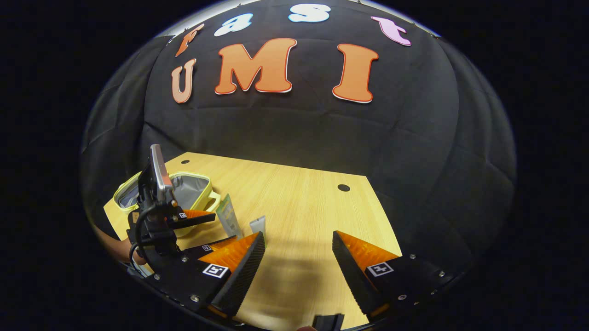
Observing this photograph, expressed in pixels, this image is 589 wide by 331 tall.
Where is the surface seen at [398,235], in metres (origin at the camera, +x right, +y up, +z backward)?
(0.604, -0.432, -0.631)

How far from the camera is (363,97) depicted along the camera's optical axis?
1.473 feet

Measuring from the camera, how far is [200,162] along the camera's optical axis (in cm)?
67.1

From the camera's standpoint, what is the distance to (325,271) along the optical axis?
25.3cm

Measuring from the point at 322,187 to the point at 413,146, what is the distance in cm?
47.7

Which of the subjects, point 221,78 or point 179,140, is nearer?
point 221,78

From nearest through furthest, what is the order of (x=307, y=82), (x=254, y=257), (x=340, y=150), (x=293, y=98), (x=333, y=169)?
(x=254, y=257) < (x=307, y=82) < (x=293, y=98) < (x=340, y=150) < (x=333, y=169)

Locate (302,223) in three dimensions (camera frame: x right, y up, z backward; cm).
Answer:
(1.9, -17.1, -39.4)

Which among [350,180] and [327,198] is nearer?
[327,198]

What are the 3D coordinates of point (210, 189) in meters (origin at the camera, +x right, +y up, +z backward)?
(-0.267, -0.069, -0.406)

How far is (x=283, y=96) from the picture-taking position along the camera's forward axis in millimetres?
505

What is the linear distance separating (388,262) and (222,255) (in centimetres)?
12.4

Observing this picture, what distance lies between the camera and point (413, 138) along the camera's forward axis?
483mm

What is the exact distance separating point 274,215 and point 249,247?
0.309 meters

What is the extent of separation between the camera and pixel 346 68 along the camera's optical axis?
0.391 metres

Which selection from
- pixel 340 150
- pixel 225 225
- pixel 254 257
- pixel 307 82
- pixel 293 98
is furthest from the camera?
pixel 340 150

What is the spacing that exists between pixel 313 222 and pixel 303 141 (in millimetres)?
372

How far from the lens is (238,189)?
509mm

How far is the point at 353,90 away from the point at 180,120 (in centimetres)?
91.2

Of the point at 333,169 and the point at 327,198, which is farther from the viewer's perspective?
the point at 333,169

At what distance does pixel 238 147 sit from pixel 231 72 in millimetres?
419

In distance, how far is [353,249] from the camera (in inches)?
4.01

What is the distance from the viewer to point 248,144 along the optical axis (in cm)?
66.4
